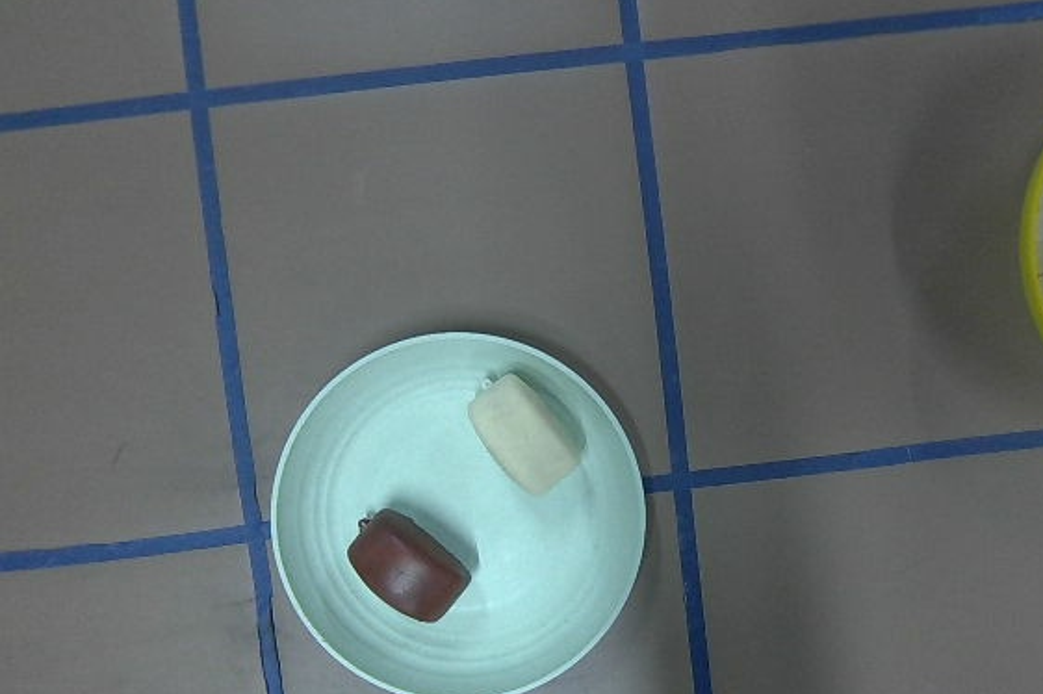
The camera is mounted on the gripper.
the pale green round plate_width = 20.0cm
